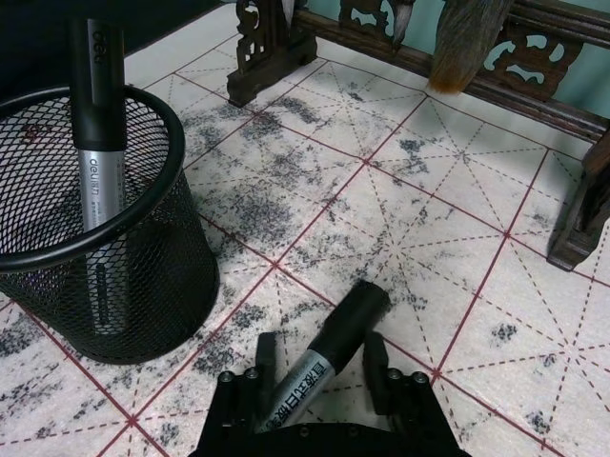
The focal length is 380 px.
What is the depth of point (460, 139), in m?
0.275
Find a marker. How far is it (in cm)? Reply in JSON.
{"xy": [358, 311], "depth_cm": 18.1}
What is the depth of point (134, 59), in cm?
34.0
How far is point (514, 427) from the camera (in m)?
0.164
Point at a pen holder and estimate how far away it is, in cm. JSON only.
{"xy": [155, 249], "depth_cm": 13.5}
